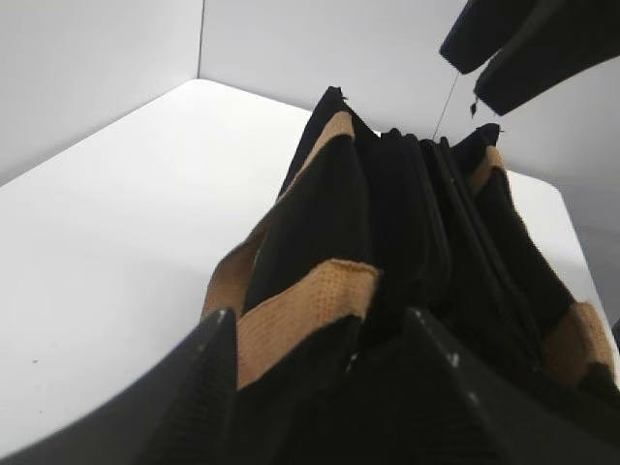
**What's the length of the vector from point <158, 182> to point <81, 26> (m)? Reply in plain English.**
Around 0.177 m.

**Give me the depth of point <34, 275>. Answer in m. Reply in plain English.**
Approximately 0.359 m.

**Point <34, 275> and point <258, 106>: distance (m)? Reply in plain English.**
0.436 m or so.

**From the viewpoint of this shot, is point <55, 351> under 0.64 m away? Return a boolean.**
True

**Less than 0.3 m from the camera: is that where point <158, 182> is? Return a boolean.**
False

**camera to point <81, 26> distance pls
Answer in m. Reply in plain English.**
Looks like 0.494 m.

